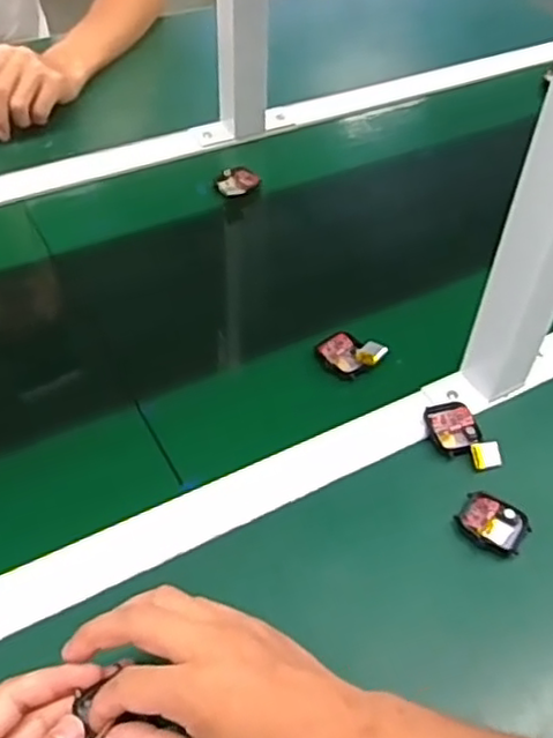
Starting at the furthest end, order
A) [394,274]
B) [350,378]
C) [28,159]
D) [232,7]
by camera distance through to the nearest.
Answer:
[394,274]
[28,159]
[232,7]
[350,378]

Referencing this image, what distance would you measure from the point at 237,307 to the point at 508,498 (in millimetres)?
576

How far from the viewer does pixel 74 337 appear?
4.247ft

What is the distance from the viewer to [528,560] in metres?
0.496

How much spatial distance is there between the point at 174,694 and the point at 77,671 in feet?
0.217

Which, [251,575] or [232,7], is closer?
[251,575]

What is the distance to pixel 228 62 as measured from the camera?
0.781 metres

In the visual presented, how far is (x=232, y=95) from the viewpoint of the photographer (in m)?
0.801

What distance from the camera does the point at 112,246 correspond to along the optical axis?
1.258 meters

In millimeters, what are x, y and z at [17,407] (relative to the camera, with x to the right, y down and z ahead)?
(-434, 64, 1274)

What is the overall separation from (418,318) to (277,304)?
403 mm

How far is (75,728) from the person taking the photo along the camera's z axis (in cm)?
37.2

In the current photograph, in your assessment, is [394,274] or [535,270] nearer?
[535,270]

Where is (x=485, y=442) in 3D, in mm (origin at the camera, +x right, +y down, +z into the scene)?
(155, 55, 548)

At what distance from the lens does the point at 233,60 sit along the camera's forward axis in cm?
77.4

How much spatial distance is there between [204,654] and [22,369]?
1002mm

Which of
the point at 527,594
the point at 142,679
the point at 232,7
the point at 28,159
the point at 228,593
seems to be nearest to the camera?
the point at 142,679

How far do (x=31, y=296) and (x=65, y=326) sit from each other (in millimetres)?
74

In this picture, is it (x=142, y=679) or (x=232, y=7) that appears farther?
(x=232, y=7)

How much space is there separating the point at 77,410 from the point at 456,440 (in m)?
0.913

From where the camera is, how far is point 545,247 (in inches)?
19.13

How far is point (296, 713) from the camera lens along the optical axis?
0.347 m

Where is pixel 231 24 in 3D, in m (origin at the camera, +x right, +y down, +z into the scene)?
(-0.044, -0.339, 0.749)
